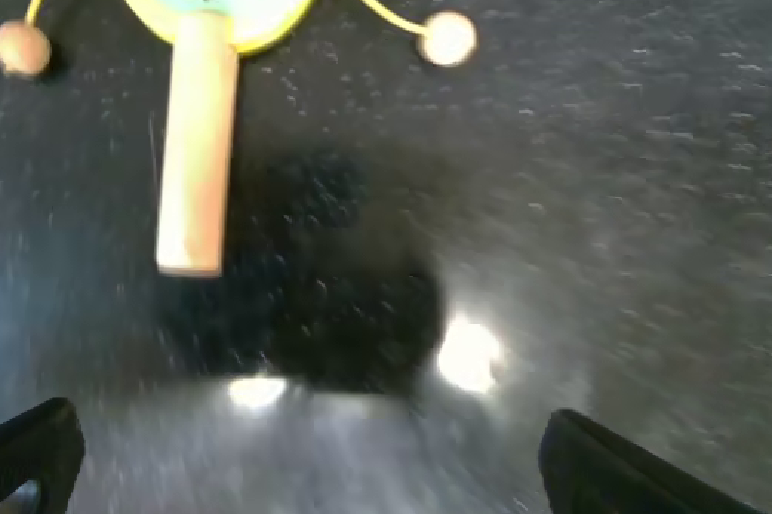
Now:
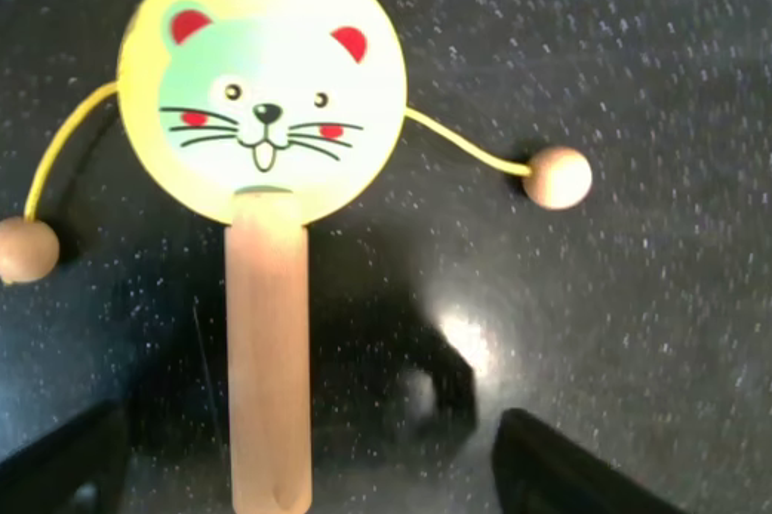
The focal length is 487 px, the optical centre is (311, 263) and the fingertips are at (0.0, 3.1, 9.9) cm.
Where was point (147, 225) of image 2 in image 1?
[120, 48]
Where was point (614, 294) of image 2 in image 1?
[494, 151]
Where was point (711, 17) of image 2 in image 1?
out of view
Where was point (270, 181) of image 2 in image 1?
[209, 7]
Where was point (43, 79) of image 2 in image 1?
out of view
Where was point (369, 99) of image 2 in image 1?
out of view
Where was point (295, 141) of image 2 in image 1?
out of view
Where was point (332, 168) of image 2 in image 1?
[258, 2]
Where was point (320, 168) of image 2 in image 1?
[249, 1]
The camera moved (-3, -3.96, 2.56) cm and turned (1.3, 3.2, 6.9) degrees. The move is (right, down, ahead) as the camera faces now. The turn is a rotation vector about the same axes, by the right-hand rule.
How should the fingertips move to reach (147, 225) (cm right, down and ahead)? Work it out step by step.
Match in image 1: (120, 48)
Lens distortion: small
Without the rotation = (120, 48) rotated by (-1.3, -3.2, -6.9) degrees = (65, 82)
Parallax in y = 82 - 225 = -143 px
Pixels from centre = 82 - 263 = -181 px
Depth = (focal length * move down - pixels from centre * move ahead) / parallax = (487 * (-3.96) - (-181) * 2.56) / (-143) = (-1928.52 - (-463.36)) / (-143) = -1465.16 / (-143) = 10.2 cm
Right of the camera = (x - centre x) * depth / focal length = (147 - 311) * 10.2 / 487 = -3.4 cm
Down from the camera = (y - centre y) * depth / focal length = (225 - 263) * 10.2 / 487 = -0.8 cm
Offset = (right, down, depth) - fingertips = (-3.4, -0.8, 10.2) - (0.0, 3.1, 9.9) = (-3.4, -3.9, 0.3) cm
Would the fingertips close on that exact spot? no
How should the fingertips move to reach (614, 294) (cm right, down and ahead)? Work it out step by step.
Match in image 1: (494, 151)
Lens distortion: small
Without the rotation = (494, 151) rotated by (-1.3, -3.2, -6.9) degrees = (449, 145)
Parallax in x = 449 - 614 = -165 px
Pixels from centre = 449 - 311 = 138 px
Depth = (focal length * move right - pixels from centre * move ahead) / parallax = (487 * (-3) - 138 * 2.56) / (-165) = (-1461 - 353.28) / (-165) = -1814.28 / (-165) = 11.0 cm
Right of the camera = (x - centre x) * depth / focal length = (614 - 311) * 11.0 / 487 = 6.8 cm
Down from the camera = (y - centre y) * depth / focal length = (294 - 263) * 11.0 / 487 = 0.7 cm
Offset = (right, down, depth) - fingertips = (6.8, 0.7, 11.0) - (0.0, 3.1, 9.9) = (6.8, -2.4, 1.1) cm
Would the fingertips close on that exact spot? no
